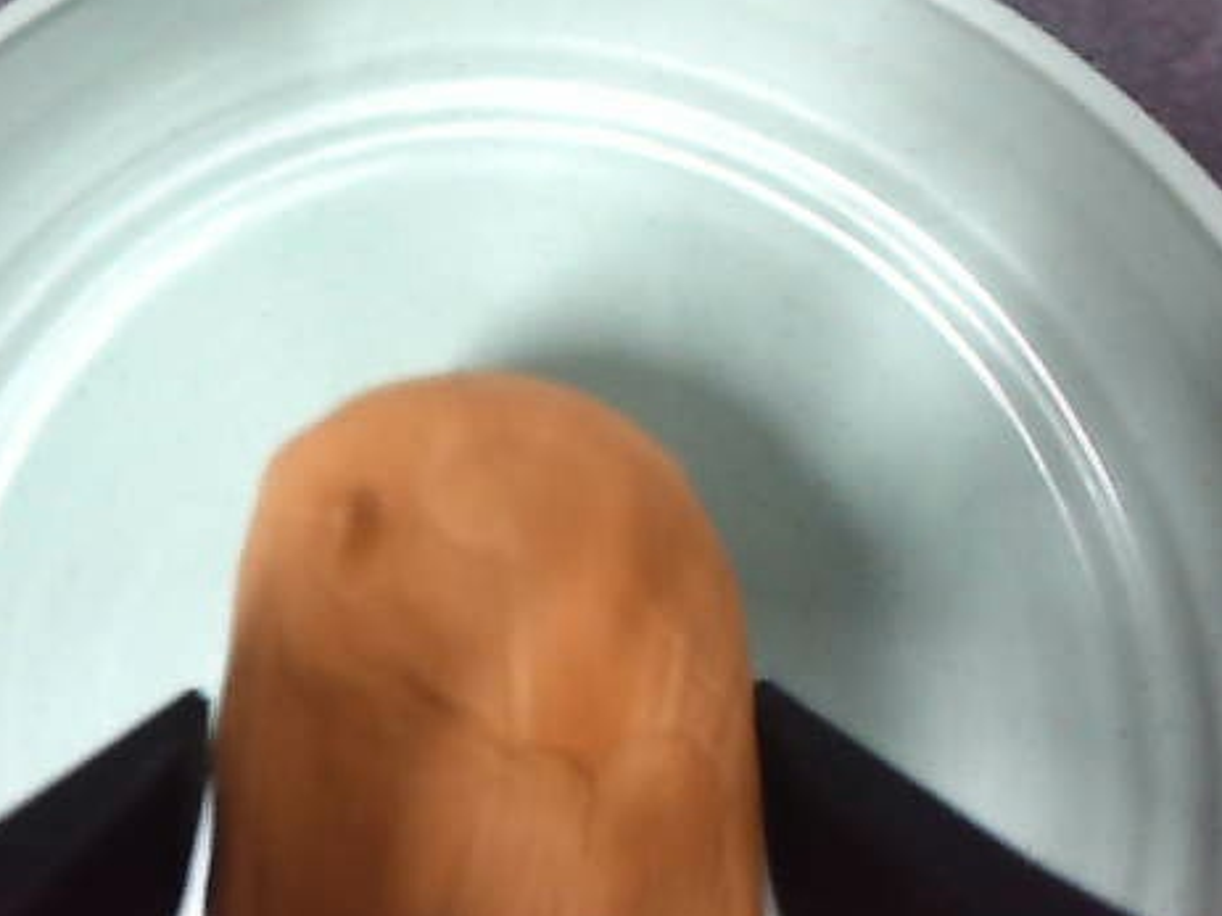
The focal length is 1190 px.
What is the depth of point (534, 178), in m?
0.143
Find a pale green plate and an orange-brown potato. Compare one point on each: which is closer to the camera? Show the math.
Pale green plate: at (647, 138), depth ≈ 13.9 cm
Orange-brown potato: at (489, 864), depth ≈ 8.5 cm
Compare the depths: 8.5 < 13.9
Closer to the camera: orange-brown potato
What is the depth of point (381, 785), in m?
0.088
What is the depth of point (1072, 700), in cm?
12.9
